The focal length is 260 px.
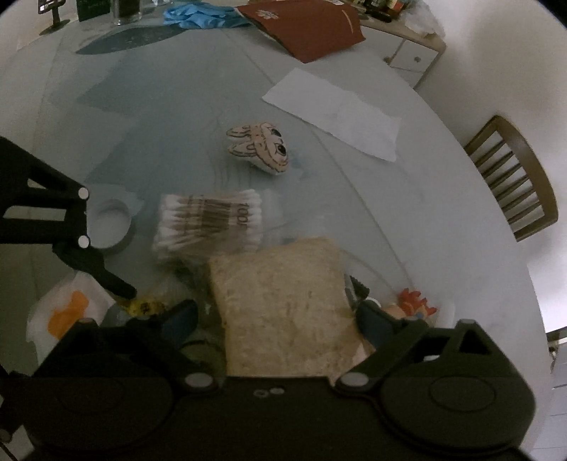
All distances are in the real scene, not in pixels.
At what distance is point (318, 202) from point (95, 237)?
0.209 metres

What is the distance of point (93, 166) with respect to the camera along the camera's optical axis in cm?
20.6

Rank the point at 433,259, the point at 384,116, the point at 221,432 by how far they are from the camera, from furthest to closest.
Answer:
1. the point at 384,116
2. the point at 433,259
3. the point at 221,432

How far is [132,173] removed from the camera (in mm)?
215

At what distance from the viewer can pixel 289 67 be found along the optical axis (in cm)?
33.7

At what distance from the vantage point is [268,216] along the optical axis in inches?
9.27

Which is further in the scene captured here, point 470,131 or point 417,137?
point 470,131

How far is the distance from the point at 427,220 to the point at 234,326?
10.57 inches

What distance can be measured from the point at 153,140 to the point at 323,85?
0.254 metres

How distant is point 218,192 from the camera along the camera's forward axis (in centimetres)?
23.1

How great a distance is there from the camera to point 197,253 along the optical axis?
0.615ft

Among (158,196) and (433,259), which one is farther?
(433,259)

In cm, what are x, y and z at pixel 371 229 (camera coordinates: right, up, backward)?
(9.6, 1.3, -26.1)

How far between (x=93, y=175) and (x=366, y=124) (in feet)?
1.110

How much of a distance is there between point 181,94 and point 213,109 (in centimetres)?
5.0

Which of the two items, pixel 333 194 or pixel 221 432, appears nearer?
pixel 221 432

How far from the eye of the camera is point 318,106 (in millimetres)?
313

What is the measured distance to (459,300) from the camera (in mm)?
264

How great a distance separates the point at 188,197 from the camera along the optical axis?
197 millimetres

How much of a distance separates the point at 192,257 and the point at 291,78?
0.963 ft

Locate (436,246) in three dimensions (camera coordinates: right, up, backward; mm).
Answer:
(193, -5, -280)

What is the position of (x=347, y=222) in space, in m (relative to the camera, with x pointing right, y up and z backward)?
(0.069, 0.019, -0.255)

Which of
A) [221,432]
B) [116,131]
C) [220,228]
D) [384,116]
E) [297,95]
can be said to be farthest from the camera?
[384,116]
